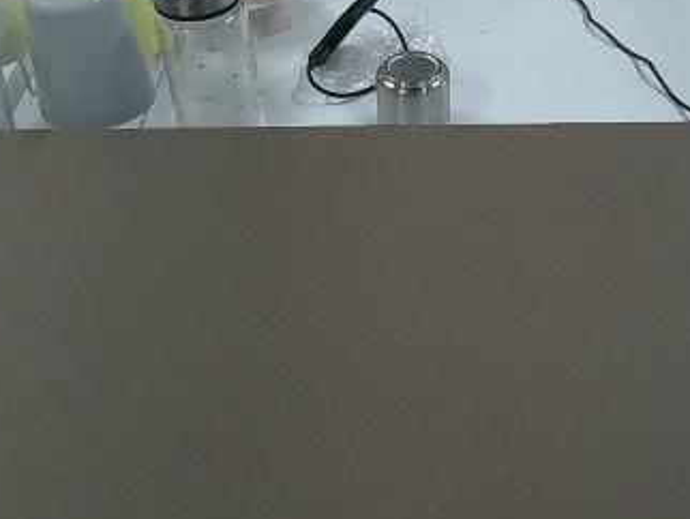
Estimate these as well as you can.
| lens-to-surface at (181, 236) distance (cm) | 54.5 |
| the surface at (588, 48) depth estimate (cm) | 85.7 |
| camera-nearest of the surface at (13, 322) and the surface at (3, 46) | surface at (13, 322) |
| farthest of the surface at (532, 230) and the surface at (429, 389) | surface at (532, 230) |
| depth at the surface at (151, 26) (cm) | 70.6 |
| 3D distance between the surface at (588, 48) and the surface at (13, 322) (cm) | 55.7 |
